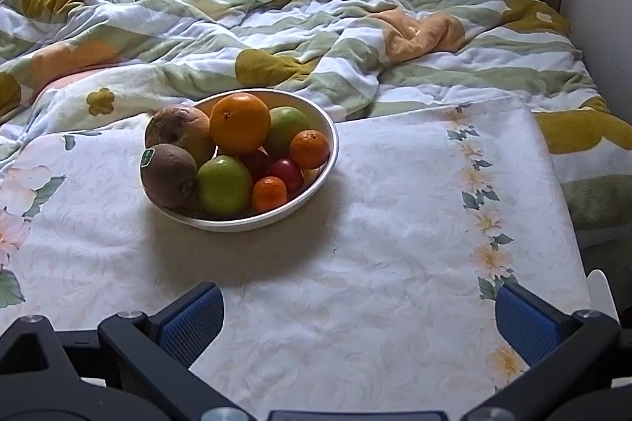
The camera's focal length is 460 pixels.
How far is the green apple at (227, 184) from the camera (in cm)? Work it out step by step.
Real span: about 4.8 cm
Edges: (198, 192), (251, 179)
Span in the image = sqrt((251 - 198)^2 + (192 - 179)^2) = 55 px
Distance from the camera = focal length * real span / span in the image = 460 * 4.8 / 55 = 40.1 cm
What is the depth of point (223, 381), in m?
0.300
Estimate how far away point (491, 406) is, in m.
0.060
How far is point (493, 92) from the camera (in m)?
0.850
